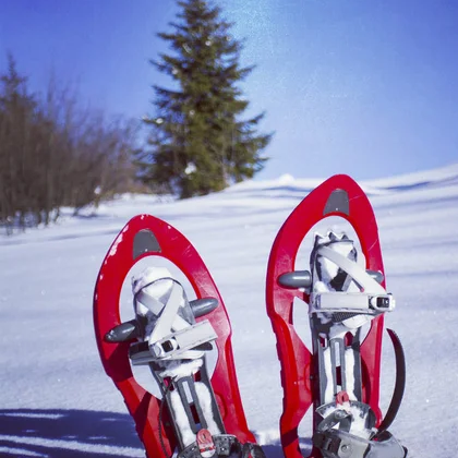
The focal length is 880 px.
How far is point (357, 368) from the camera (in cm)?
159.6
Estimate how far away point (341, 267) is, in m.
1.552
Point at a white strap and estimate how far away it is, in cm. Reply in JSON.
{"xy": [353, 270], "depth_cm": 154.9}
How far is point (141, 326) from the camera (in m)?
1.513
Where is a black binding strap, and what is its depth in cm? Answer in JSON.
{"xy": [398, 383], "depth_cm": 158.7}
